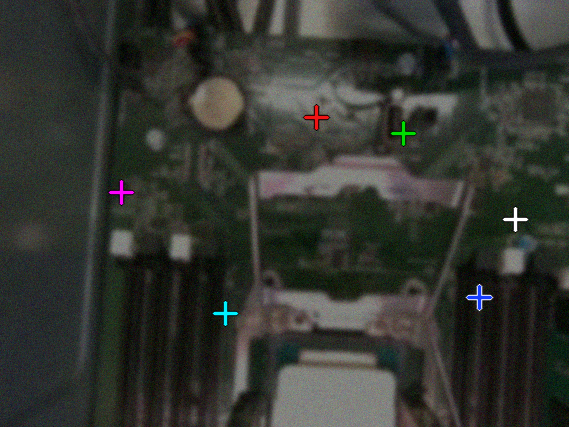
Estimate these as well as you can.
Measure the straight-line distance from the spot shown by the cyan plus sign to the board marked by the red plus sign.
0.083 m
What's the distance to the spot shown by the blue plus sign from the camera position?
0.163 m
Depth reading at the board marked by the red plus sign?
0.173 m
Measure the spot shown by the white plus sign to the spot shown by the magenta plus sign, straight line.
0.153 m
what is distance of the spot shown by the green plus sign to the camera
0.157 m
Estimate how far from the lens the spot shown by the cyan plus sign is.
0.168 m
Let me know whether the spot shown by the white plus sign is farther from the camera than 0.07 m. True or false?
True
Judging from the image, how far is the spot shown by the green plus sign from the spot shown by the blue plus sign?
0.068 m
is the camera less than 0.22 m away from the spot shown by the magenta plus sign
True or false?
True
